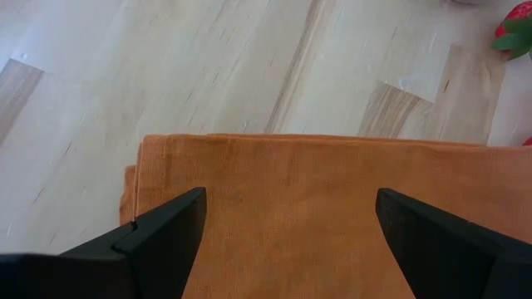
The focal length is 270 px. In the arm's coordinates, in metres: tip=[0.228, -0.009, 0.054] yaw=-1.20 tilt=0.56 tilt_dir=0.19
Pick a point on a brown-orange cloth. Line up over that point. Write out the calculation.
Brown-orange cloth: pixel (294, 245)
Going straight down, the gripper lands at: (276, 201)
Error right in the picture ≈ 0.010 m
Error up in the picture ≈ -0.026 m
Picture right, in the arm's axes = (cos(yaw), sin(yaw)) = (cos(-1.20), sin(-1.20)) = (0.362, -0.932)
Picture up, in the arm's axes = (-sin(yaw), cos(yaw)) = (0.932, 0.362)
Move = error right × picture right + error up × picture up = 0.010 × (0.362, -0.932) + (-0.026) × (0.932, 0.362) = (-0.021, -0.019) m
Goal = tip + move = (0.228, -0.009) + (-0.021, -0.019) = (0.207, -0.028) m
Length of the move = √((-0.021)² + (-0.019)²) = 0.028 m
Already lined up (within 0.02 m)? 0.028 ≥ 0.02, so no
